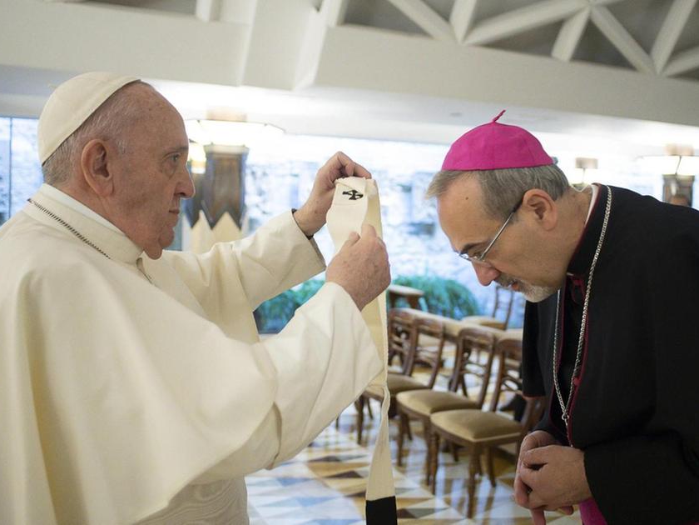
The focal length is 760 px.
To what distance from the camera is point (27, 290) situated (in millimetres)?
1464

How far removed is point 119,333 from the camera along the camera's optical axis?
1.48 m

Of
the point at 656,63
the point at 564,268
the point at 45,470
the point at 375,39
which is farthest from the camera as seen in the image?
the point at 656,63

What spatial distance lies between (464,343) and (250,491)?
6.90ft

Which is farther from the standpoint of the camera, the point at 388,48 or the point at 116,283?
the point at 388,48

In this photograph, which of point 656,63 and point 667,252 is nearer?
point 667,252

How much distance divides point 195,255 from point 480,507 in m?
3.51

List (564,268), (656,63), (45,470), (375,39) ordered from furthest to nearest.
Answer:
1. (656,63)
2. (375,39)
3. (564,268)
4. (45,470)

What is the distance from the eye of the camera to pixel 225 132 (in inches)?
314

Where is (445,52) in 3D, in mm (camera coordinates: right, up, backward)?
(961, 2091, -7519)

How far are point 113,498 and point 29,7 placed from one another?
226 inches

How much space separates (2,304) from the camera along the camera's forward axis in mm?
1470

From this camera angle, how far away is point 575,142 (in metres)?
11.6

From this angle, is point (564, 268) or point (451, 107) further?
point (451, 107)

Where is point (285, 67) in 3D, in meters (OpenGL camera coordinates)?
(-0.61, 1.86, -7.28)

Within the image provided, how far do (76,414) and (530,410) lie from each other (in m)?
4.05

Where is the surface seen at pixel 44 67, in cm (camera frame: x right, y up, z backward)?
(-248, 158, -631)

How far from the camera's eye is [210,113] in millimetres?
8213

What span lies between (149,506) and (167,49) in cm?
592

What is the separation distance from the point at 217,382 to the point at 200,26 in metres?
5.85

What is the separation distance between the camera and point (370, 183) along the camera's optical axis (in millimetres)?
2072

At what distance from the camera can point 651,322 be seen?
165cm

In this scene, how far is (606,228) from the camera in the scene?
69.4 inches
